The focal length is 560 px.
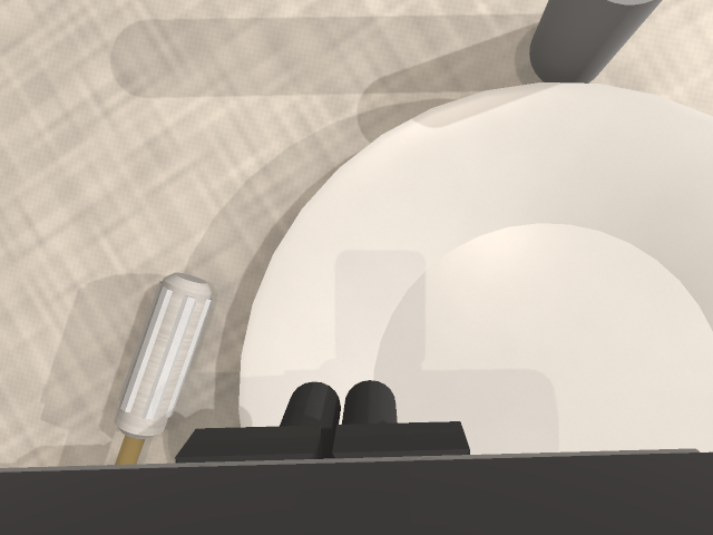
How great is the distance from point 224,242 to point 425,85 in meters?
0.099

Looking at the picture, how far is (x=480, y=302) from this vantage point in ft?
0.673

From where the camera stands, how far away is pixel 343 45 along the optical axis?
21.6cm

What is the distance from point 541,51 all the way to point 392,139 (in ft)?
0.194

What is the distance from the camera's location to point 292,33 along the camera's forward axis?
21.8 cm

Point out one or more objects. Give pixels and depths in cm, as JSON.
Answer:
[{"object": "plate", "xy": [576, 288], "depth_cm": 20.0}, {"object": "cylinder", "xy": [584, 37], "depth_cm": 15.9}, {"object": "screwdriver", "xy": [160, 361], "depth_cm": 20.8}]

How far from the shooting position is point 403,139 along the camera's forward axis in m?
0.197

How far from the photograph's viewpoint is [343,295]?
0.206 m

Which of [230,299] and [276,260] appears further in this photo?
[230,299]

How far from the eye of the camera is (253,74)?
0.221m

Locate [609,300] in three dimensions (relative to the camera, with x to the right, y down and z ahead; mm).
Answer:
(93, 12, 198)

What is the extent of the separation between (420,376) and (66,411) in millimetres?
146

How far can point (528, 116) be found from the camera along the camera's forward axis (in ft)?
0.628

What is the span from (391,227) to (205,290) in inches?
2.89

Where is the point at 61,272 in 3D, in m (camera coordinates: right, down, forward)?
(-0.119, 0.002, 0.234)

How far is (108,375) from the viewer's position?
231mm
